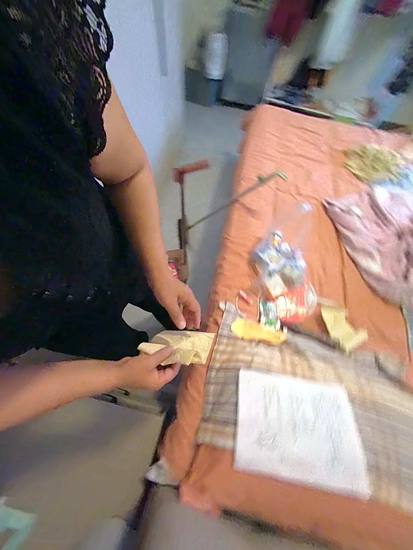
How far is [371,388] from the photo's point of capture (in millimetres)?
603

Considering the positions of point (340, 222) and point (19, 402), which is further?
point (340, 222)

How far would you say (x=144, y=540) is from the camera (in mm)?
480

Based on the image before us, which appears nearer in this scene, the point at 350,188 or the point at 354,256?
the point at 354,256

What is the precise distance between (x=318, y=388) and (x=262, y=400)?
16.0 centimetres

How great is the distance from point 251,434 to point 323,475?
16.2 centimetres

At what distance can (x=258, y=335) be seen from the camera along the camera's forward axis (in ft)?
2.247

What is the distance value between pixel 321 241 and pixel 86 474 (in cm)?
131.2

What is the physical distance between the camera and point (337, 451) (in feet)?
1.526

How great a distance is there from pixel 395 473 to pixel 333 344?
1.055 feet

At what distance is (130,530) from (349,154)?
6.547 ft

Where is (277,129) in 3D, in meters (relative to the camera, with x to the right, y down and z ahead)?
(0.549, -1.129, 1.568)

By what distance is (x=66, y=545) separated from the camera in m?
0.514

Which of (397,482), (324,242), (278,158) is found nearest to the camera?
(397,482)

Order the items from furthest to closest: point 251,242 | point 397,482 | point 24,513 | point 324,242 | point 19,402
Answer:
1. point 324,242
2. point 251,242
3. point 24,513
4. point 397,482
5. point 19,402

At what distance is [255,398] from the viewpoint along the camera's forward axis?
537 millimetres

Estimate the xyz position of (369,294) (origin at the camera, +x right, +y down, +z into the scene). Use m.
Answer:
(0.719, 0.085, 0.890)

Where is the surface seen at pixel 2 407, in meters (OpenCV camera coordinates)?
(-0.275, 0.179, 0.272)

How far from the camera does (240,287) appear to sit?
800mm

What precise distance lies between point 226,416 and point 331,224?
3.370ft

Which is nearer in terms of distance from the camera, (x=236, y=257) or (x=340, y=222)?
(x=236, y=257)

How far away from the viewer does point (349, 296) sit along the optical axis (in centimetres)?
93.5

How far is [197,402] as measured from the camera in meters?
0.602
